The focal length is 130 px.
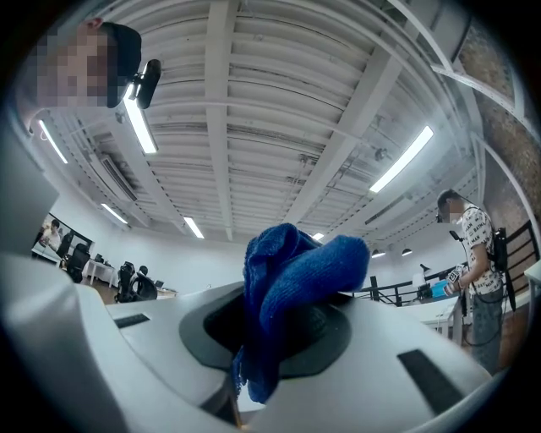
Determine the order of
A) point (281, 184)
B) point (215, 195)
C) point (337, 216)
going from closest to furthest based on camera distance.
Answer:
point (281, 184) < point (215, 195) < point (337, 216)

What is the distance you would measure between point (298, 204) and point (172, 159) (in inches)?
99.31

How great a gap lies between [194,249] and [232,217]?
1698mm

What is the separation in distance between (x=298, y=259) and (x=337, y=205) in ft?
10.430

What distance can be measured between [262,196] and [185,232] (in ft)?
9.679

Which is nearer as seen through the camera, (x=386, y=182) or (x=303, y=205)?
(x=386, y=182)

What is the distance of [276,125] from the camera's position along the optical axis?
1.421m

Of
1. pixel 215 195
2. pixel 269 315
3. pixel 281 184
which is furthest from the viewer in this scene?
pixel 215 195

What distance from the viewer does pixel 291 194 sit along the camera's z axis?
2.540 metres

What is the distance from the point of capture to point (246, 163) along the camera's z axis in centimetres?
194.2

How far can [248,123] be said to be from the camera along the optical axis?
1391mm

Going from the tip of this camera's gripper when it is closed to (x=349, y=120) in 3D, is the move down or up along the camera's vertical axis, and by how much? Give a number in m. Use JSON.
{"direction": "up", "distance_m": 1.122}

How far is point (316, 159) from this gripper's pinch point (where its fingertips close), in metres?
2.095

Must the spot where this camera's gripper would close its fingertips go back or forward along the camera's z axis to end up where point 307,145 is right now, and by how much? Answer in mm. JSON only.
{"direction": "forward", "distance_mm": 1535}

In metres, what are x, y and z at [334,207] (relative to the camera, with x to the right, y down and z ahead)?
(1.571, -0.191, 2.903)

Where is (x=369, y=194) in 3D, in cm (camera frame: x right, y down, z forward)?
(222.8, -47.6, 239.5)

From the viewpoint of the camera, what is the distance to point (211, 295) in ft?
0.232

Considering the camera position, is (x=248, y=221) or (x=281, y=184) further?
(x=248, y=221)

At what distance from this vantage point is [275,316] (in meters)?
0.068

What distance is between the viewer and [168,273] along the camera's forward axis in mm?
3063

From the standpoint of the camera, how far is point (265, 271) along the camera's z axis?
0.260ft

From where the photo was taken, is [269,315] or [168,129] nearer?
[269,315]

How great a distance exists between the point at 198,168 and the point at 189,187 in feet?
2.066

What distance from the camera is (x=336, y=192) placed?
2455 millimetres

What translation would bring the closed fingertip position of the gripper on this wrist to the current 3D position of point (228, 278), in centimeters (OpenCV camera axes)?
(-120.0, 181.1, 333.7)

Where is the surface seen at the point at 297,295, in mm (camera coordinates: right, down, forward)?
(17, 47, 67)

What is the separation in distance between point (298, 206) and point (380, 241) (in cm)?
395.7
